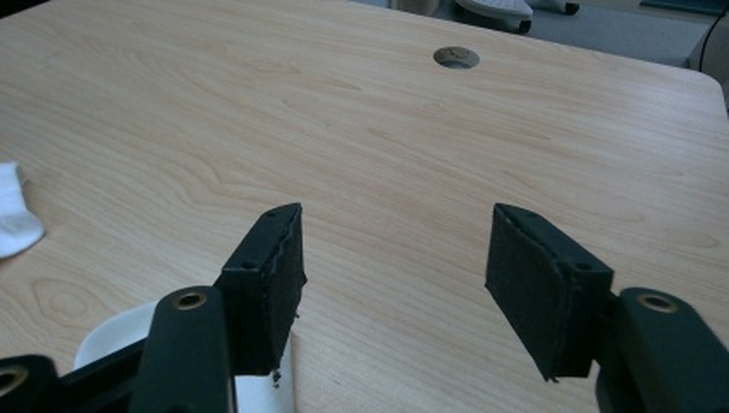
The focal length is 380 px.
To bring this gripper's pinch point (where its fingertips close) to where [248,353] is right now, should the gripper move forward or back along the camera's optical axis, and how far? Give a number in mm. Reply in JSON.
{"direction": "back", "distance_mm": 39}

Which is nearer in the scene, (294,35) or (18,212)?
(18,212)

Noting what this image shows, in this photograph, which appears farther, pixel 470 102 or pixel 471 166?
pixel 470 102

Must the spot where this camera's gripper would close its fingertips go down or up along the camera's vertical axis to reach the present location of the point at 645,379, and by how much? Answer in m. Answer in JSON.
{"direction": "down", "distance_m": 0.019}

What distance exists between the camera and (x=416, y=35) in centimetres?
43.4

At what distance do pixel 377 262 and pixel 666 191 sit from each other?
0.22 m

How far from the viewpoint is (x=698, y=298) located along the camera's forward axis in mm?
215

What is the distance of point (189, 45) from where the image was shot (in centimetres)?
42.3

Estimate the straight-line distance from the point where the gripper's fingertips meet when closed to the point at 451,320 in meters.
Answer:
0.12

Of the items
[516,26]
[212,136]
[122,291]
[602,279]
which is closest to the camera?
[602,279]

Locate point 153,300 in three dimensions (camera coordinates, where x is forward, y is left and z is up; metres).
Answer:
(0.217, 0.122, -0.055)

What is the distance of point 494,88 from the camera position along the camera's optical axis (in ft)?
1.18

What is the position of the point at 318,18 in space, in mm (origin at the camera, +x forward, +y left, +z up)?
(468, 57, 236)

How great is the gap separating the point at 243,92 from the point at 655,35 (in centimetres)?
192.1

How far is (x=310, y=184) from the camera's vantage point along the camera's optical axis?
27.8 centimetres

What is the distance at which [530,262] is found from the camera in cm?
8.1

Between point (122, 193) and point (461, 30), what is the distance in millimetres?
395

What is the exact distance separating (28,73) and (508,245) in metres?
0.51

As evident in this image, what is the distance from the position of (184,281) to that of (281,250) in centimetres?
17.4

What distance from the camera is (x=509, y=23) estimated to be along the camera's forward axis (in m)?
1.65

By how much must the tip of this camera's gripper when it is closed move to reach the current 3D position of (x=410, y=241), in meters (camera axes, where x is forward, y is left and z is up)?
(0.130, -0.021, -0.017)

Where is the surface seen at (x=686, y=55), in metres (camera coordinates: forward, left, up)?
(1.460, -1.269, 0.590)

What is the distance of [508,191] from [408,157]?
79 millimetres

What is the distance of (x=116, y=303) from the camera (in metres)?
0.21

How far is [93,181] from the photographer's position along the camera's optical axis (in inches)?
11.08

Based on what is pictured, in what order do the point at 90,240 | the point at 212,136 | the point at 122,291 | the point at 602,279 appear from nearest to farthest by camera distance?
the point at 602,279 → the point at 122,291 → the point at 90,240 → the point at 212,136
